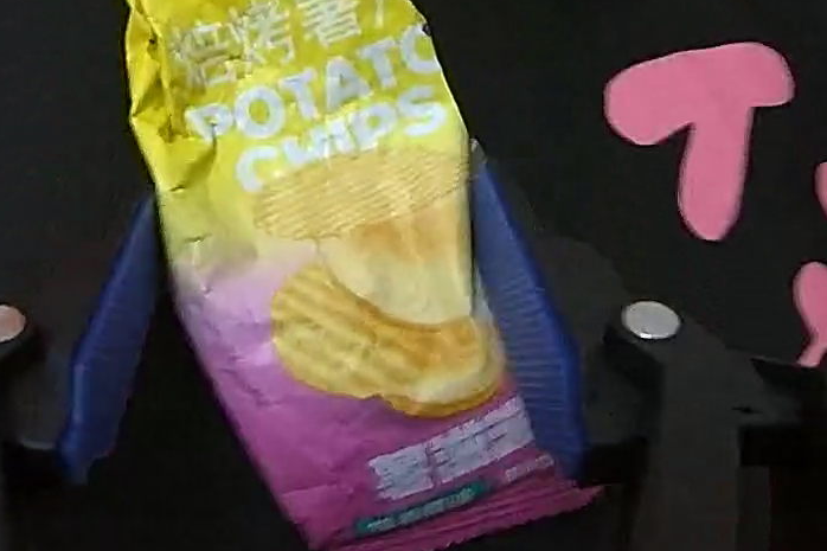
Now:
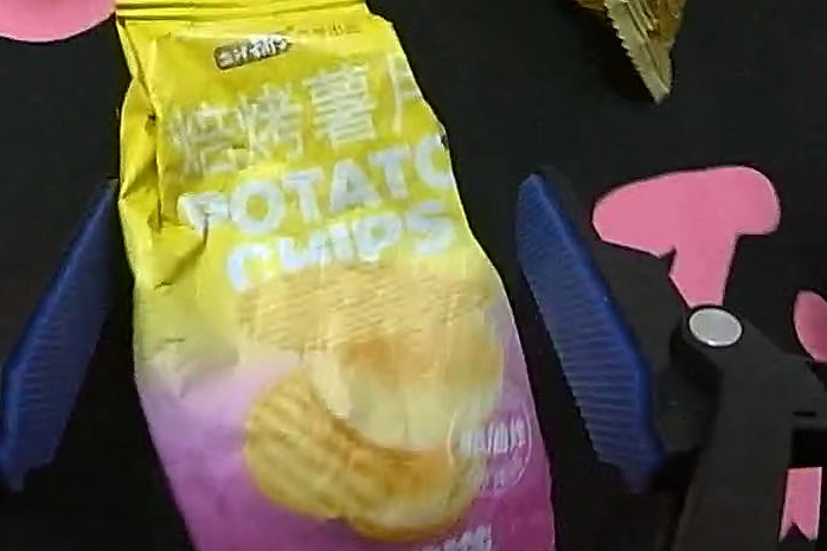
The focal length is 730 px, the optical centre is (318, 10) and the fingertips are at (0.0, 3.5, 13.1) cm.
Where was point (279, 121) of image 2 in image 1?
[269, 29]
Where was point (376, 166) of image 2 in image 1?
[365, 60]
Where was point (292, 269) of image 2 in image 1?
[299, 165]
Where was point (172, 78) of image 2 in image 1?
[167, 2]
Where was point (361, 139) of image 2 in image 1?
[348, 36]
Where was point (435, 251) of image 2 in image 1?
[430, 132]
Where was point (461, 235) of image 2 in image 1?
[452, 116]
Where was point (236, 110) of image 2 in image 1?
[229, 24]
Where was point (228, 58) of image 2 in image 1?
out of view
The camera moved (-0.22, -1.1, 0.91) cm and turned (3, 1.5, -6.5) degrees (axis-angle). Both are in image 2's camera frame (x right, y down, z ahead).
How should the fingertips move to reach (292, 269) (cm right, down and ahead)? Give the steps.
Same point in image 1: (299, 165)
Lens distortion: too large to triangulate
Estimated depth ≈ 10.5 cm
Right of the camera ≈ -0.4 cm
Down from the camera ≈ 3.9 cm
Offset = (right, down, depth) − fingertips = (-0.4, 3.9, 10.5) − (0.0, 3.5, 13.1) = (-0.4, 0.4, -2.6) cm
Would closing now pinch that exact spot? maybe
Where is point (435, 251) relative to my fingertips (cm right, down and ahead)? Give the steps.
Same point in image 1: (430, 132)
Lens distortion: too large to triangulate
Estimated depth ≈ 11.2 cm
Right of the camera ≈ 1.9 cm
Down from the camera ≈ 3.9 cm
Offset = (right, down, depth) − fingertips = (1.9, 3.9, 11.2) − (0.0, 3.5, 13.1) = (1.9, 0.4, -1.9) cm
Would closing now pinch that exact spot? yes
